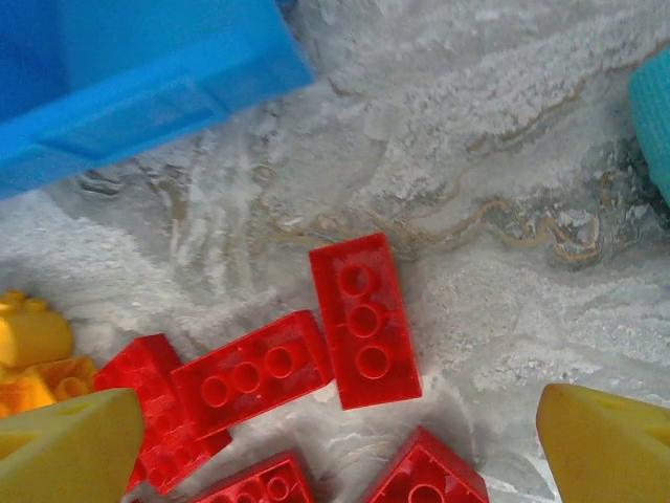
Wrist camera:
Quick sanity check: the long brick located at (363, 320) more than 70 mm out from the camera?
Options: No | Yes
Yes
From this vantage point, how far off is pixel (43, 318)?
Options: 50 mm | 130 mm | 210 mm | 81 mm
210 mm
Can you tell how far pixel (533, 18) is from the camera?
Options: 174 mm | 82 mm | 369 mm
174 mm
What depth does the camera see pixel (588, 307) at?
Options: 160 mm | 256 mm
160 mm
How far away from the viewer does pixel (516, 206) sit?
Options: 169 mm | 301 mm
169 mm
